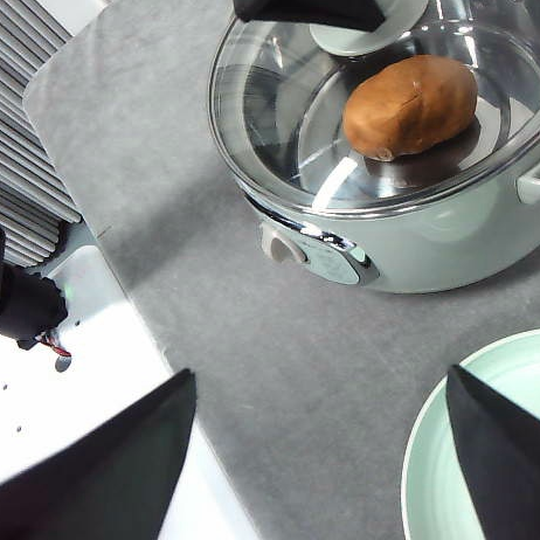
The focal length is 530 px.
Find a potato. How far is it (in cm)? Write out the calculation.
Position in the image: (409, 106)
Opposite edges: (346, 136), (474, 76)
Apparent size = sqrt((474 - 346)**2 + (136 - 76)**2) = 141 px
True size ~ 9.4 cm
Depth = focal length * true size / apparent size = 530 * 9.4 / 141 = 35.3 cm
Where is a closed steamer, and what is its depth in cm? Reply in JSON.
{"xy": [427, 213], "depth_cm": 27.9}
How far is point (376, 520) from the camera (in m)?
0.35
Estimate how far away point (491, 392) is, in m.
0.11
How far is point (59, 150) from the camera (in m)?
0.64
